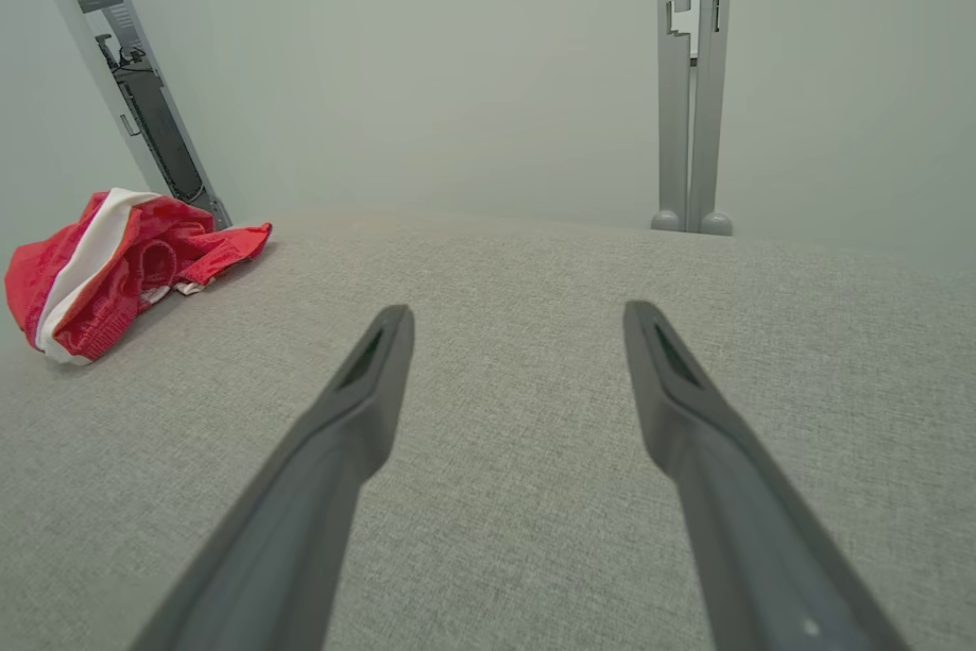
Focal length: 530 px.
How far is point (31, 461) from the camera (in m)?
0.300
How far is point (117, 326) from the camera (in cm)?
38.5
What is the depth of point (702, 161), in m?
0.678
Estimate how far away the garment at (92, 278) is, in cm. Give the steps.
Actual span ≈ 16.3 cm
Edge pixels: (18, 326), (200, 209)
Apparent span = √((200 − 18)² + (326 − 209)²) = 216 px
Distance from the camera = focal length × actual span / apparent span = 530 × 16.3 / 216 = 40.0 cm
